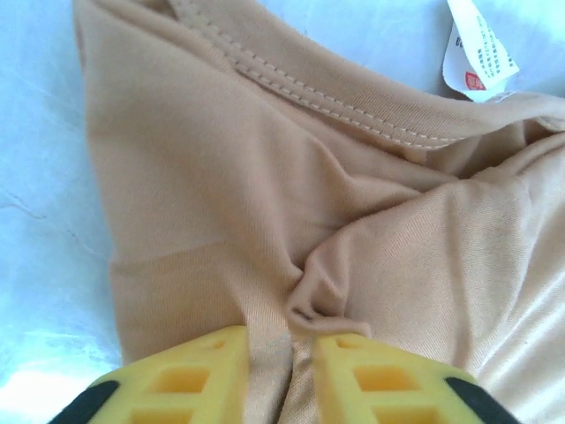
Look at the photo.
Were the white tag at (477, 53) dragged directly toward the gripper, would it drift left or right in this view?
Left
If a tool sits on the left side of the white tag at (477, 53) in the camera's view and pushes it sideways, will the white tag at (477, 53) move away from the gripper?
Yes
